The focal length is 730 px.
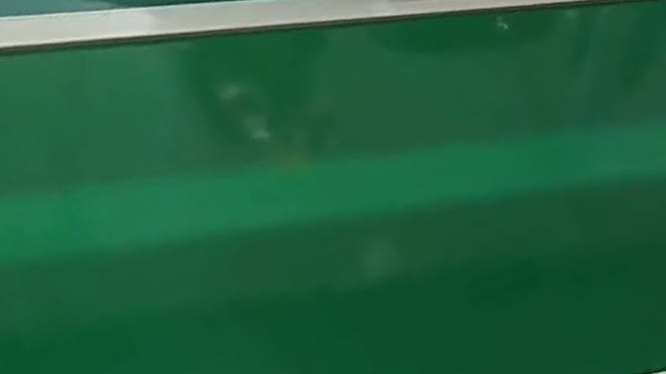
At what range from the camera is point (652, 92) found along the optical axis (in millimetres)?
1735

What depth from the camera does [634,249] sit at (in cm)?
73.4

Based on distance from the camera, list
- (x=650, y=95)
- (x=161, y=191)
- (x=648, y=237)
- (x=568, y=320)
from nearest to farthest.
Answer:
(x=648, y=237) < (x=568, y=320) < (x=161, y=191) < (x=650, y=95)

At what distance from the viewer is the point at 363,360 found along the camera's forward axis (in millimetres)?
899

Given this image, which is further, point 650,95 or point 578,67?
point 650,95

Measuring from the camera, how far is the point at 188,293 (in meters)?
0.889

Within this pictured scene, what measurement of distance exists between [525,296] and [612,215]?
14.8 cm

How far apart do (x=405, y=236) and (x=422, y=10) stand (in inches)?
10.95

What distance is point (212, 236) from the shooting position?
894mm

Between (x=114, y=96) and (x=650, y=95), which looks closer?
(x=114, y=96)

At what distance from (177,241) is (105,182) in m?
0.106

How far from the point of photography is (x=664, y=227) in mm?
705

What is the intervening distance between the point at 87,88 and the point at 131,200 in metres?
0.137

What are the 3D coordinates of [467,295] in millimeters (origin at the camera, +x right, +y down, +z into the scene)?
(163, 128, 860)

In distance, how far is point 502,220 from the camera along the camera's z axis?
2.698ft

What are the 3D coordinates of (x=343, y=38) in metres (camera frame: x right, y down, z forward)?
(0.014, -0.172, 0.831)

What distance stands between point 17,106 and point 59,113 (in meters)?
0.042

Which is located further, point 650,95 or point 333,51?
point 650,95

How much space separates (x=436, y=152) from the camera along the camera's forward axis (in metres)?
0.841

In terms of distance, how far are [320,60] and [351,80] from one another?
0.141 feet

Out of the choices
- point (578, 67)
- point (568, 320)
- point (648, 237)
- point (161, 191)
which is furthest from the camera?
point (578, 67)

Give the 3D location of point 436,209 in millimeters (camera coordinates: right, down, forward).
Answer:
(126, 25, 858)

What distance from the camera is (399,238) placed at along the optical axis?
88.0 centimetres
